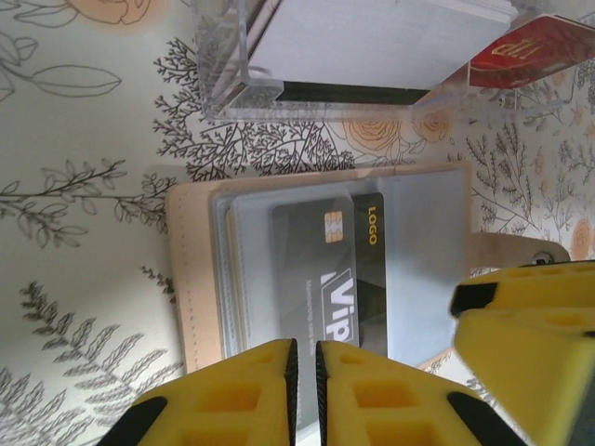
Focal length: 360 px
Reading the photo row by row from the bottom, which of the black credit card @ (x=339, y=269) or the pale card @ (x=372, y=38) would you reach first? the black credit card
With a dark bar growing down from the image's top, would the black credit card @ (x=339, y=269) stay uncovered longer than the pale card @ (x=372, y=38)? yes
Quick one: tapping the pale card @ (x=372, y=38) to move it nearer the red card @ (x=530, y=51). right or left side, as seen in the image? left
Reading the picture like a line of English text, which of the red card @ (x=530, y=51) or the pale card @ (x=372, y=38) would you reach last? the red card
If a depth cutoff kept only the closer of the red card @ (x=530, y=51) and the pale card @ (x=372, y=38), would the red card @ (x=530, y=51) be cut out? yes
